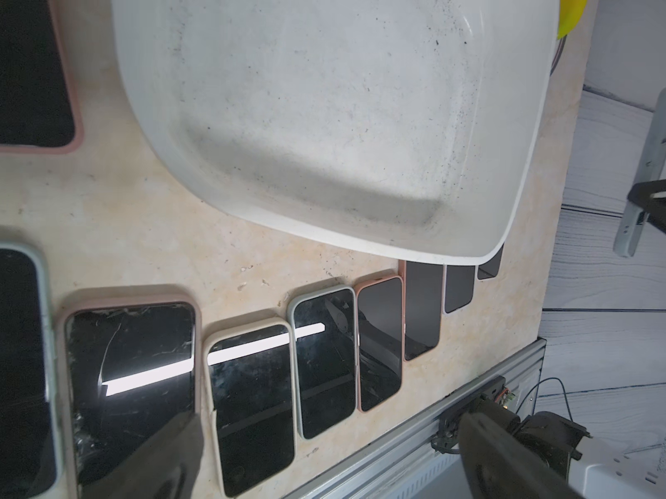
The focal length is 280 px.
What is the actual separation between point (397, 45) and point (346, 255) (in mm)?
192

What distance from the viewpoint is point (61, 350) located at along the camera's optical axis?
0.161 m

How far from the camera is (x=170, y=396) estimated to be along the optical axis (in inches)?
7.76

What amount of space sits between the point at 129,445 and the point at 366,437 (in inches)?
10.41

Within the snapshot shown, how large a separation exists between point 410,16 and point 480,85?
0.111 metres

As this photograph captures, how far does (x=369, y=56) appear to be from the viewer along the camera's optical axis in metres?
0.257

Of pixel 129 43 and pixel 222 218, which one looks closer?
pixel 129 43

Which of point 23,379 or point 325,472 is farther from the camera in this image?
point 325,472

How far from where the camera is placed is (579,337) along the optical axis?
2.041 ft

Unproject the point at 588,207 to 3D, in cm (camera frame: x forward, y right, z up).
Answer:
(58.9, 51.2, 7.8)

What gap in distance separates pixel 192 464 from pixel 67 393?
0.483 ft

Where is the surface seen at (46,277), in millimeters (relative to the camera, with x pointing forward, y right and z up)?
(153, -166, -15)

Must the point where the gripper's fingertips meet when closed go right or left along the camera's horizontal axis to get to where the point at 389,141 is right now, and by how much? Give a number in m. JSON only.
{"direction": "right", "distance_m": 0.060}

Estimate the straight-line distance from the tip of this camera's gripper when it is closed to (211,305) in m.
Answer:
0.150

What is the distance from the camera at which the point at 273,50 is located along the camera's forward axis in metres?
0.207

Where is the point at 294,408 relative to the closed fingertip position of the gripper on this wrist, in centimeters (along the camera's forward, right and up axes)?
(17.3, -3.4, -9.2)

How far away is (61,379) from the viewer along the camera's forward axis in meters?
0.163

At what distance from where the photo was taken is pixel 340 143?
25.4 cm

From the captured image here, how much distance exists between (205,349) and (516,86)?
0.377m

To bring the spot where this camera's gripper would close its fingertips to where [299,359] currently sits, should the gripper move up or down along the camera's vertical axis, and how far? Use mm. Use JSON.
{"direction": "down", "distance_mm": 44}

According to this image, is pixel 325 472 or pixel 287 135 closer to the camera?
pixel 287 135

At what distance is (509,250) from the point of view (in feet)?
1.608

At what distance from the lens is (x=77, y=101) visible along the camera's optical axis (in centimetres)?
15.3

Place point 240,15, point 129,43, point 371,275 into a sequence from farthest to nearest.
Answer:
point 371,275, point 240,15, point 129,43

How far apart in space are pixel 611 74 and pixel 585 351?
0.511 metres

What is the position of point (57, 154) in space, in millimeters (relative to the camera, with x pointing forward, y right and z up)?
(151, -154, 50)

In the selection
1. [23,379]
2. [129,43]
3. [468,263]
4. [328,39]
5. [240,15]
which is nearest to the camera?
[129,43]
